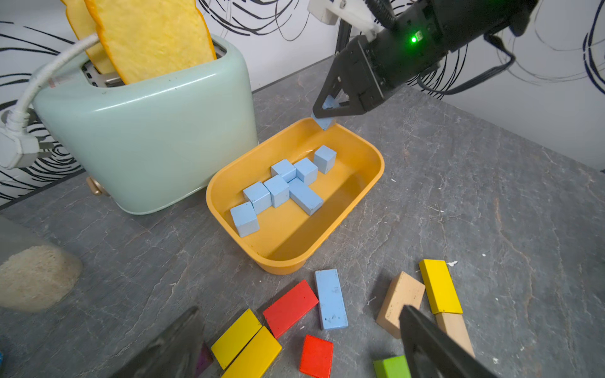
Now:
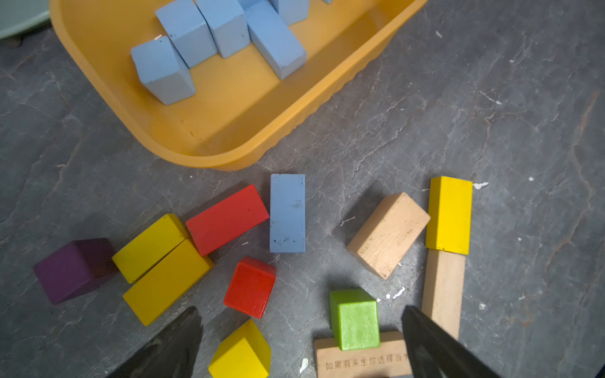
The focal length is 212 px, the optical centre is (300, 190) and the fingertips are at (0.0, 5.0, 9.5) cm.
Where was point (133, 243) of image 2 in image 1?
[225, 334]
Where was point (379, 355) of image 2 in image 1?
out of view
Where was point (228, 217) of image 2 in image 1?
[291, 304]
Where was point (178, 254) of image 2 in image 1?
[259, 338]
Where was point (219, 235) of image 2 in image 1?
[286, 319]
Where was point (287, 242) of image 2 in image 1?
[334, 319]
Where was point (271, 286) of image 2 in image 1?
[331, 353]
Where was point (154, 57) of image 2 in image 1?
[243, 212]
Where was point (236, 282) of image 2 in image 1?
[307, 351]
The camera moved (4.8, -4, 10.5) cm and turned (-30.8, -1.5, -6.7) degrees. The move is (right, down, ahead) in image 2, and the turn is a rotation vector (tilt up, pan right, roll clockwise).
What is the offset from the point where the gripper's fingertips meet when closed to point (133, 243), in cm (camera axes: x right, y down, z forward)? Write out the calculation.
In image 1: (225, 334)
Lens distortion: small
With the camera's turn undone = (225, 334) rotated by (30.8, 1.5, 6.7) degrees = (235, 195)
Parallax in x = 235 - 133 = 102 px
Pixels from centre = 235 - 300 = -65 px
Depth = (focal length * move right - pixels from centre * move ahead) / parallax = (212 * 4.8 - (-65) * 10.5) / 102 = (1017.6 - (-682.5)) / 102 = 1700.1 / 102 = 16.7 cm
Right of the camera: about -13.3 cm
Down from the camera: about 3.9 cm
Offset = (right, down, depth) - fingertips = (-13.3, 3.9, 16.7) - (0.0, 5.0, 9.5) = (-13.3, -1.1, 7.2) cm
Is that point where the fingertips would close? no
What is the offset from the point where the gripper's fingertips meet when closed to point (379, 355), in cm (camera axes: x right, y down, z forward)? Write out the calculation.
In image 1: out of view, so can't triangulate
Estimated depth: about 16.4 cm
Right of the camera: about 6.1 cm
Down from the camera: about 12.0 cm
Offset = (right, down, depth) - fingertips = (6.1, 12.0, 16.4) - (0.0, 5.0, 9.5) = (6.1, 7.0, 6.9) cm
Is that point where the fingertips would close? no
